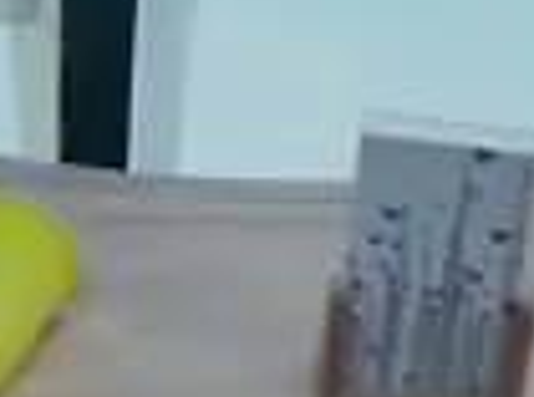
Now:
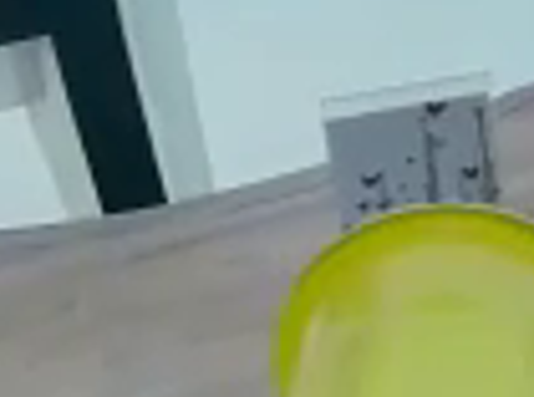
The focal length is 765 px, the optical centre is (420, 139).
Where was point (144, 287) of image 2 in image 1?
[91, 255]
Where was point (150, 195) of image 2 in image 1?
[112, 159]
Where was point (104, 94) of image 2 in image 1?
[98, 40]
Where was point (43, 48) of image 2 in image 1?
out of view
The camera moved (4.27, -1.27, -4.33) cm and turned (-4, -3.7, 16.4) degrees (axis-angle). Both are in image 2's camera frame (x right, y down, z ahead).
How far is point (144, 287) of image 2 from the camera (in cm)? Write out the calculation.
Same point in image 1: (91, 255)
Lens distortion: too large to triangulate
Depth by eye: about 50.3 cm
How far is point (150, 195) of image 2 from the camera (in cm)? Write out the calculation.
Same point in image 1: (112, 159)
Lens distortion: too large to triangulate
Depth by eye: about 85.6 cm
